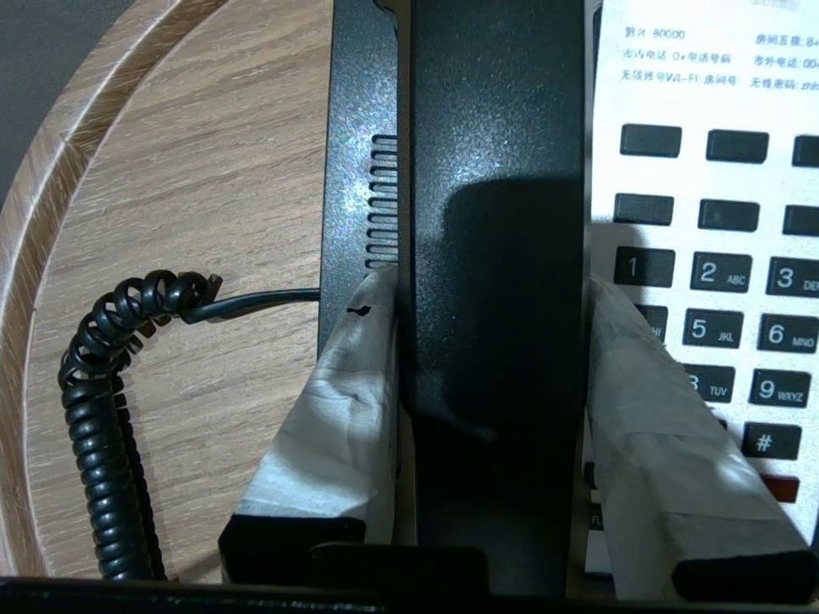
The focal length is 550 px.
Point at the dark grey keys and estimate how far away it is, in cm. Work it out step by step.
Position in the image: (712, 327)
Edge pixels: (684, 326), (741, 330)
Apparent size = √((741 - 684)² + (330 - 326)²) = 57 px
Real size ≈ 1.5 cm
Depth = focal length × real size / apparent size = 550 × 1.5 / 57 = 14.5 cm
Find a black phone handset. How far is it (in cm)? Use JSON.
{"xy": [494, 214], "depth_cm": 11.3}
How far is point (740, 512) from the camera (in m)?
0.073
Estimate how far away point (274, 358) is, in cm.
19.1
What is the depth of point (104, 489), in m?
0.181
